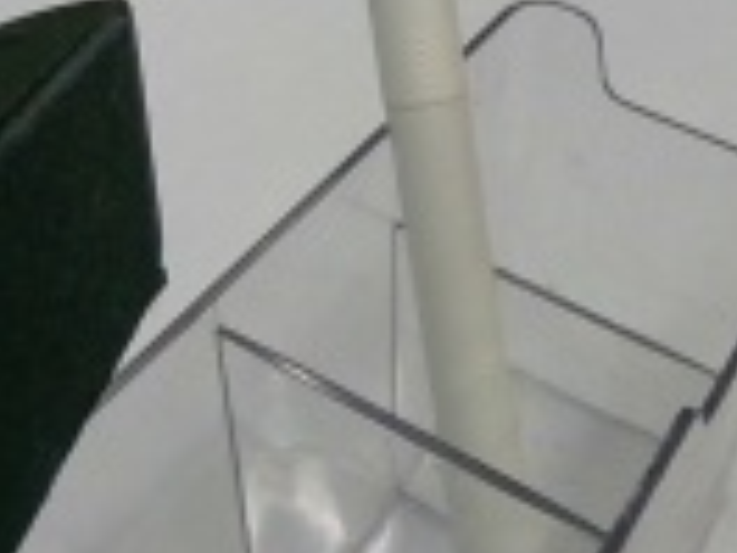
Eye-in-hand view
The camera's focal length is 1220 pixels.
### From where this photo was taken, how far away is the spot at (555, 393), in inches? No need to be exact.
9 in

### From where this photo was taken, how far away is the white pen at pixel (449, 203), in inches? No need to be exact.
7 in

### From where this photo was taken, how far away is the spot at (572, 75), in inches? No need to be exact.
8 in

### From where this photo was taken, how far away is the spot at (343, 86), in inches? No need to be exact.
14 in

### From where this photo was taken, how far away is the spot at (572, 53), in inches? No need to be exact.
8 in

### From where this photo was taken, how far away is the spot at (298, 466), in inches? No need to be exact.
7 in

